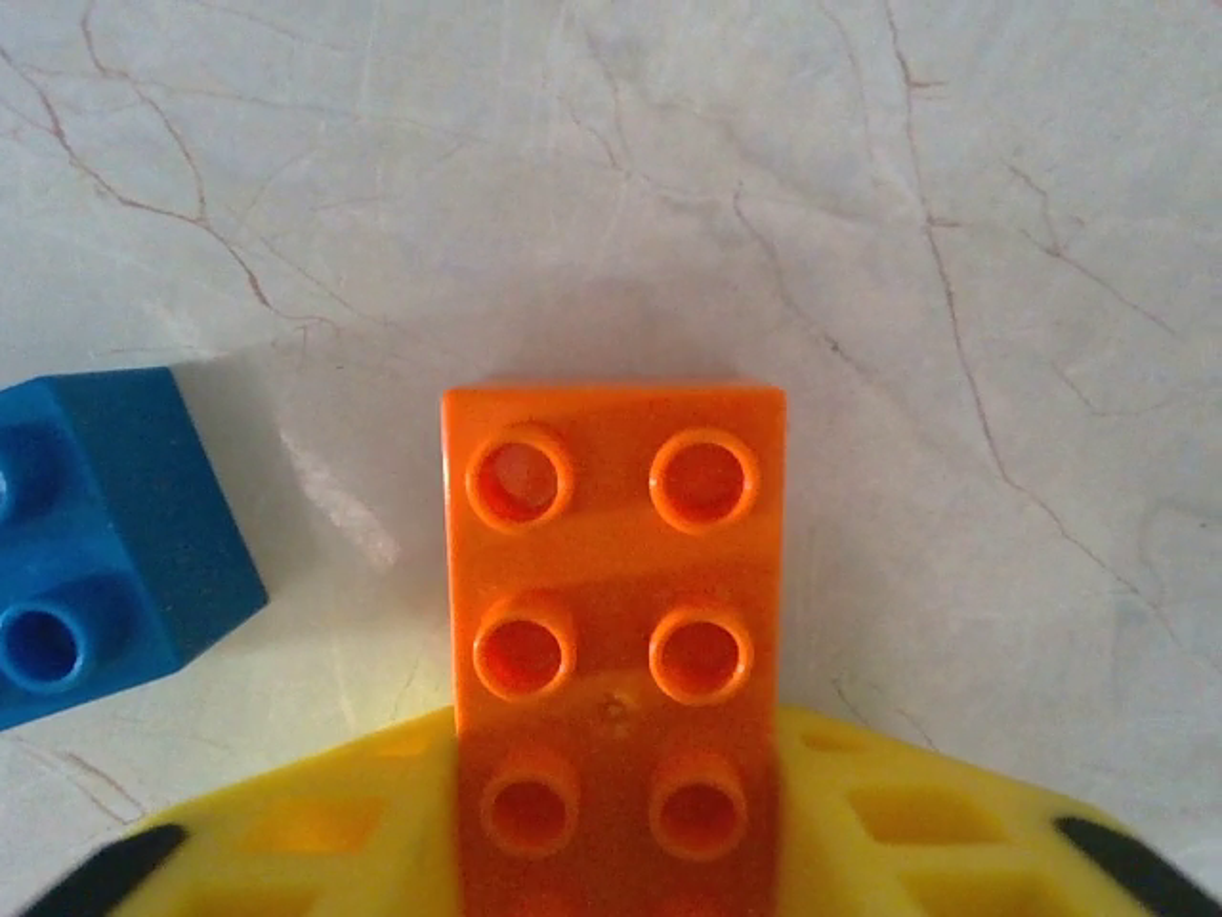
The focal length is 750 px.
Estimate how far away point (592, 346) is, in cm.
8.6
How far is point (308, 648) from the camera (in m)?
0.094
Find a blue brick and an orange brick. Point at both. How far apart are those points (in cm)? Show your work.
Blue brick: at (96, 554), depth ≈ 7.2 cm
Orange brick: at (615, 575), depth ≈ 7.0 cm
Offset in the image plane ≈ 5.0 cm
Depth offset = 7.2 - 7.0 = 0.2 cm
Total distance = √(offset in the image plane² + depth offset²) = √(5.0² + 0.2²) = 5.0 cm
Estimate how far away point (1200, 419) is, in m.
0.085
